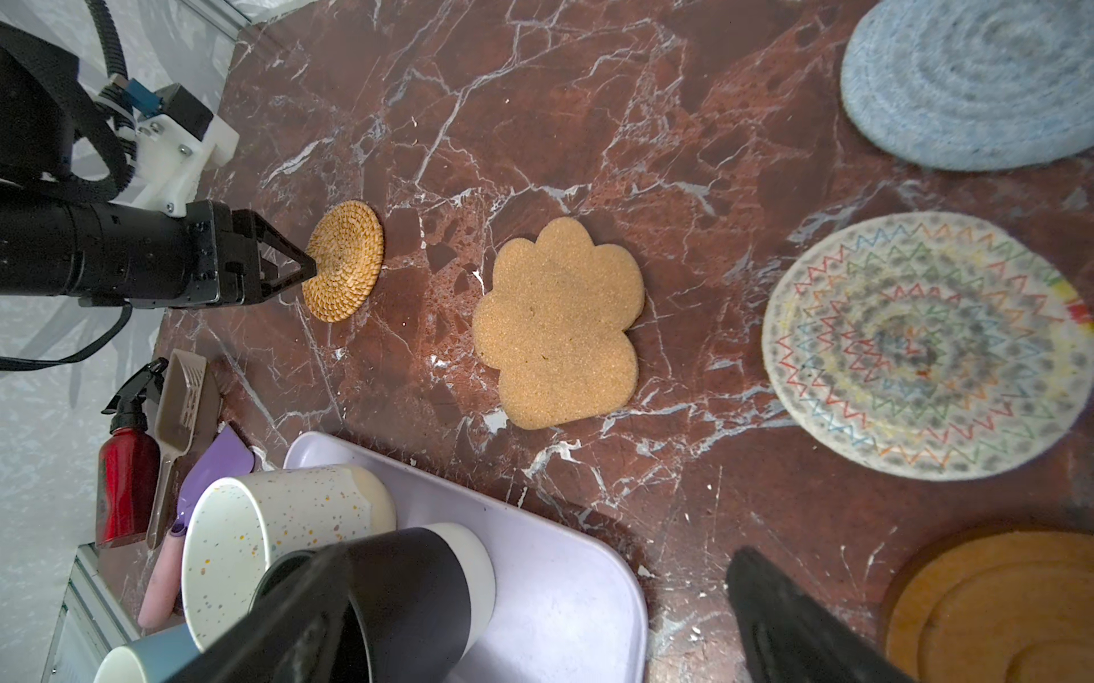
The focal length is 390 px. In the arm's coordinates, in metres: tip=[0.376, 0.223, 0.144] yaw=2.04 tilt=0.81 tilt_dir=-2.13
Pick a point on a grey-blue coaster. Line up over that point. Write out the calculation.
Grey-blue coaster: at (970, 83)
Going straight down, the gripper lands at: (645, 487)
Error right in the image ≈ 0.151 m
Error up in the image ≈ 0.168 m
Image right, in the arm's axes = (cos(yaw), sin(yaw)) = (cos(2.04), sin(2.04)) = (-0.452, 0.892)
Image up, in the arm's axes = (-sin(yaw), cos(yaw)) = (-0.892, -0.452)
Move = error right · image right + error up · image up = 0.151 · (-0.452, 0.892) + 0.168 · (-0.892, -0.452) = (-0.218, 0.059) m
Goal = tip + move = (0.376, 0.223) + (-0.218, 0.059) = (0.158, 0.282) m
Length of the move = √((-0.218)² + 0.059²) = 0.226 m
Lined up before moving (within 0.02 m)? 0.226 ≥ 0.02, so no
